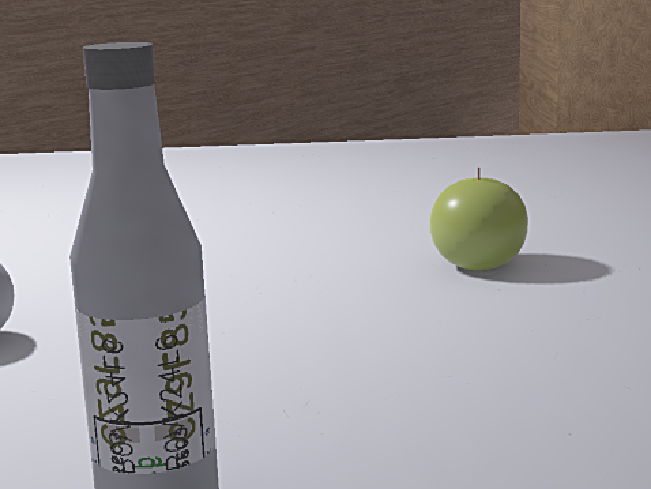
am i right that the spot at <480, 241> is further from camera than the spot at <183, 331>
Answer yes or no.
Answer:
yes
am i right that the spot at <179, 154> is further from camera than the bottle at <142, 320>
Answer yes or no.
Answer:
yes
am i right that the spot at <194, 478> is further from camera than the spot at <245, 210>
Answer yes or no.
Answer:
no
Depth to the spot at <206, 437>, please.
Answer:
0.532 m or so.
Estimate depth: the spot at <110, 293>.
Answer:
0.495 m or so.
